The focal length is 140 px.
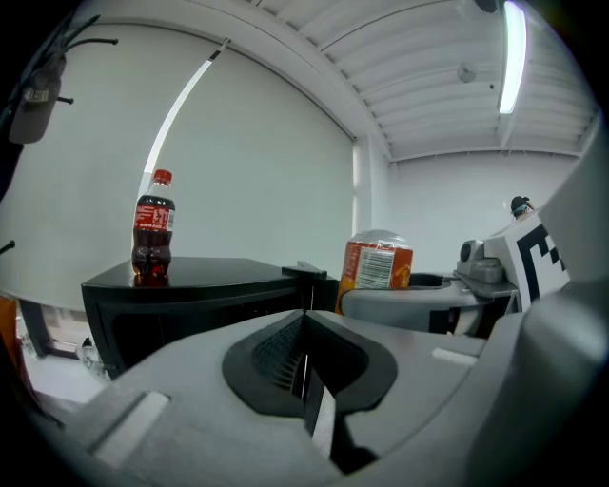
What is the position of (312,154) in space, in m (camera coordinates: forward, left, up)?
(1.113, -0.074, 0.741)

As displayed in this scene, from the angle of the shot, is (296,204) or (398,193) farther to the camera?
(398,193)

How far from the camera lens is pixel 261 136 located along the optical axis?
0.78 meters

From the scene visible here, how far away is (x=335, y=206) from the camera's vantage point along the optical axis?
4.447ft

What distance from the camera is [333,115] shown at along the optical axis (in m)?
1.32

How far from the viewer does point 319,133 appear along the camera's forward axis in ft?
3.86

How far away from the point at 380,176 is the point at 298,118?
1411 mm

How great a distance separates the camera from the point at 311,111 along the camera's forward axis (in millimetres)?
1095

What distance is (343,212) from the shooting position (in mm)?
1460

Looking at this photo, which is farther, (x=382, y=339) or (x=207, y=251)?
(x=207, y=251)

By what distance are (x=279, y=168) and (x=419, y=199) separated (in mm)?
2325

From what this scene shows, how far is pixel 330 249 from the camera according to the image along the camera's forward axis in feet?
4.34

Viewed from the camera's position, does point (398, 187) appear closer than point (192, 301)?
No

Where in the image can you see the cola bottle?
[153, 229]

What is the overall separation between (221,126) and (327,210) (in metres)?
1.01

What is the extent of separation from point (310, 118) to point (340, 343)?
157.3 cm

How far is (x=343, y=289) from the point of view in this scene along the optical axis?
4.81 inches

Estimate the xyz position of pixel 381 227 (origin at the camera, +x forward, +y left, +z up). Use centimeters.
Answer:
(177.2, -102.6, 18.2)
